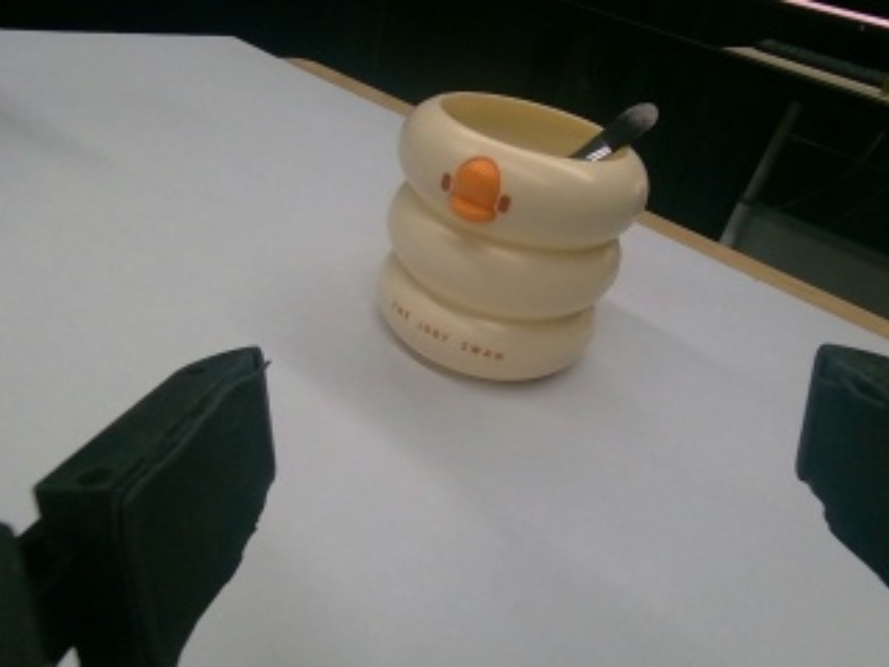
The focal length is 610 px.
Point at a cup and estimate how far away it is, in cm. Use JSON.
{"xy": [512, 215], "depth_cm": 21.1}
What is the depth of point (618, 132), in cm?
24.7
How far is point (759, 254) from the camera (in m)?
1.696
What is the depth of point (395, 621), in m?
0.165
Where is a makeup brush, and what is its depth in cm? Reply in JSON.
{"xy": [634, 120], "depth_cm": 24.4}
